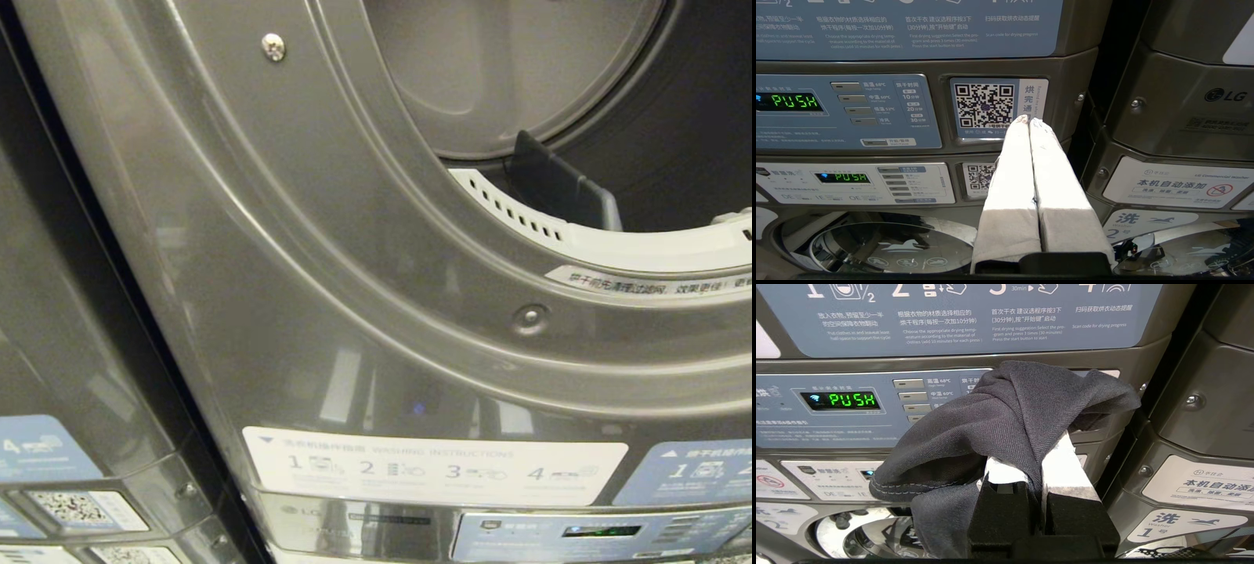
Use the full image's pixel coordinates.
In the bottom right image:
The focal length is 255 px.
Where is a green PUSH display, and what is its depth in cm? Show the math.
Pixel: (851, 400)
Edges: (805, 401), (876, 400)
Span in pixels = sqrt((876 - 805)**2 + (401 - 400)**2) = 71 px
Actual span ~ 6.9 cm
Distance from the camera = focal length * actual span / span in pixels = 255 * 6.9 / 71 = 24.8 cm
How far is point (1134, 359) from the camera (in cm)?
23.0
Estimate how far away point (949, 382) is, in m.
0.229
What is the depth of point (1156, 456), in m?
0.344
